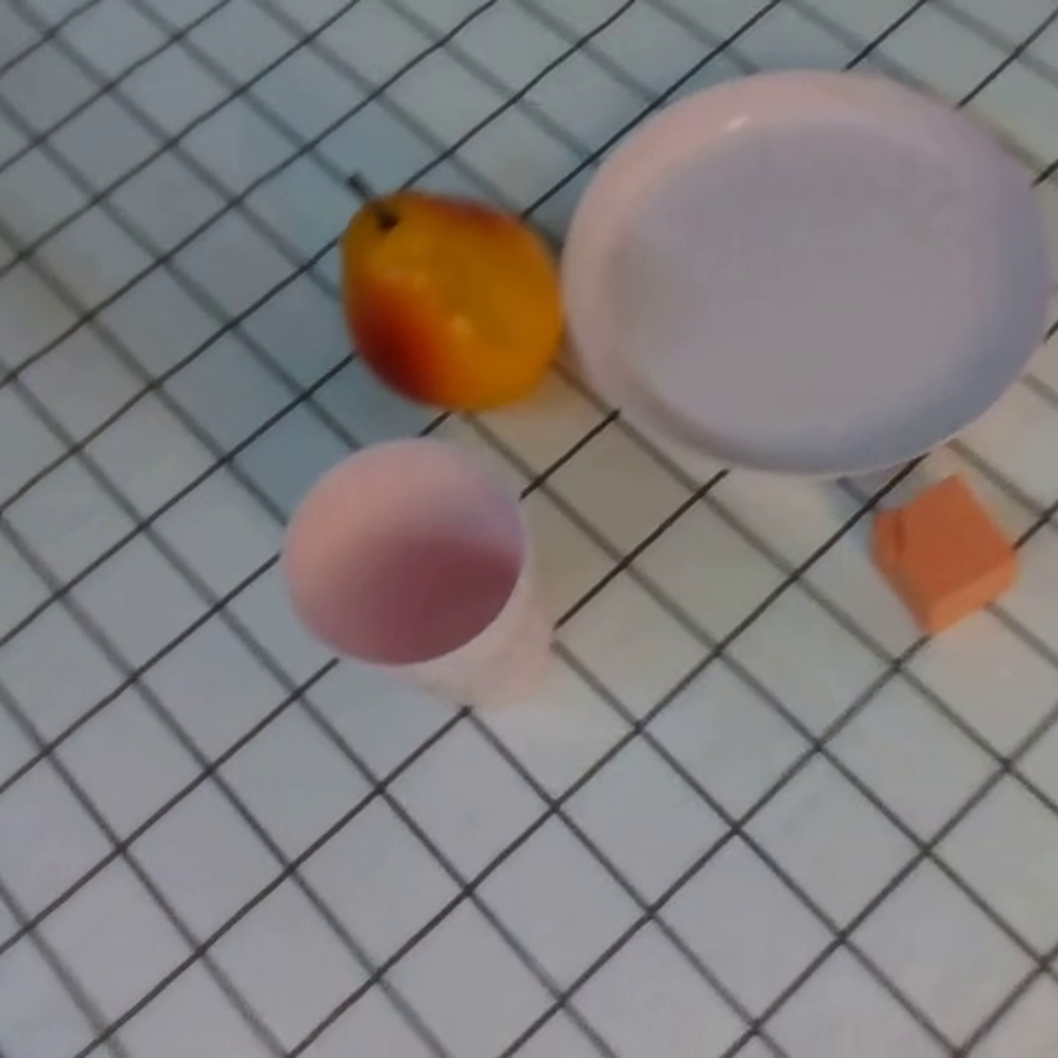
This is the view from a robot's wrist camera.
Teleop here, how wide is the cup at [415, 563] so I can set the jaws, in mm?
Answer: ~78 millimetres
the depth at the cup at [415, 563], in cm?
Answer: ~44.3 centimetres
